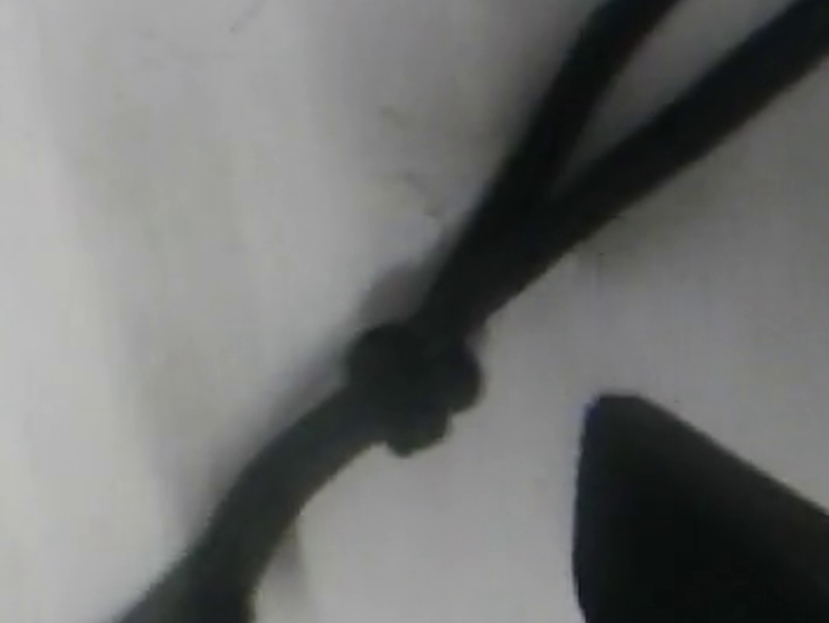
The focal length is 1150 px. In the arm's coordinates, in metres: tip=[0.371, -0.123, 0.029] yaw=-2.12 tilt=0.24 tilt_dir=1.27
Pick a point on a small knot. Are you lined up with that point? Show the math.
Small knot: at (408, 387)
Where the gripper would land: (355, 307)
Gap right in the picture: about 0.008 m
Gap up in the picture: about -0.010 m
Picture right, in the arm's axes = (cos(yaw), sin(yaw)) = (cos(-2.12), sin(-2.12)) = (-0.522, -0.853)
Picture up, in the arm's axes = (-sin(yaw), cos(yaw)) = (0.853, -0.522)
Move = gap right * picture right + gap up * picture up = 0.008 * (-0.522, -0.853) + (-0.010) * (0.853, -0.522) = (-0.013, -0.002) m
Goal = tip + move = (0.371, -0.123) + (-0.013, -0.002) = (0.358, -0.125) m
Distance to move = sqrt((-0.013)^2 + (-0.002)^2) = 0.013 m
Lined up (within 0.02 m)? 0.013 < 0.02, so yes
